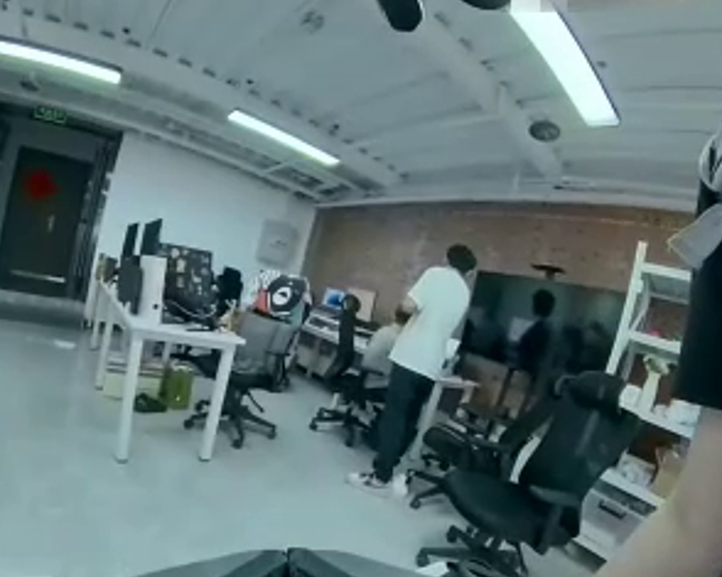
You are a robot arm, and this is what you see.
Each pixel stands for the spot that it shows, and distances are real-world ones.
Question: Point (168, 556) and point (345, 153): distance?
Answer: about 4.49 meters

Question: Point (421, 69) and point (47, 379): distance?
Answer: about 3.89 meters

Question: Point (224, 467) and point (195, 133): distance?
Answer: about 4.38 meters

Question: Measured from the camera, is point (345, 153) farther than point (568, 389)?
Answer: yep

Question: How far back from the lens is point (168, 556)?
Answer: about 1.07 meters

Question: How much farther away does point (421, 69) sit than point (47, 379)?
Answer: about 0.70 meters

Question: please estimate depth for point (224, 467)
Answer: about 1.94 meters

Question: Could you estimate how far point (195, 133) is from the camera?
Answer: about 4.63 meters

